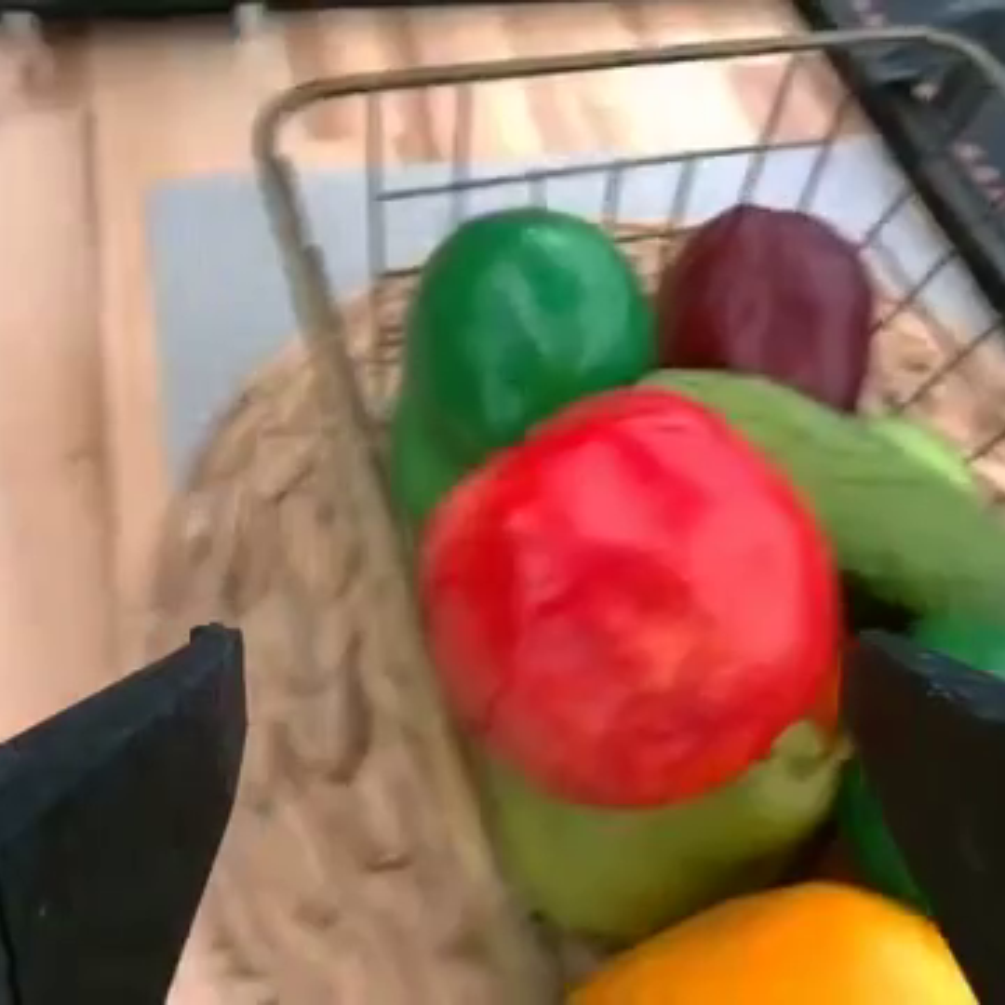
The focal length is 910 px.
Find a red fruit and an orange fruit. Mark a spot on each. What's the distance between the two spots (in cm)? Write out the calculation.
Red fruit: pixel (626, 568), depth ≈ 15.4 cm
Orange fruit: pixel (810, 944), depth ≈ 16.5 cm
Difference in the image plane ≈ 7.9 cm
Depth difference = 16.5 − 15.4 = 1.1 cm
Straight-line distance = √(difference in the image plane² + depth difference²) = √(7.9² + 1.1²) = 8.0 cm
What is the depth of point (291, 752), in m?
0.271
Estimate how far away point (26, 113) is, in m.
0.406
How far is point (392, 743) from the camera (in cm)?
27.5
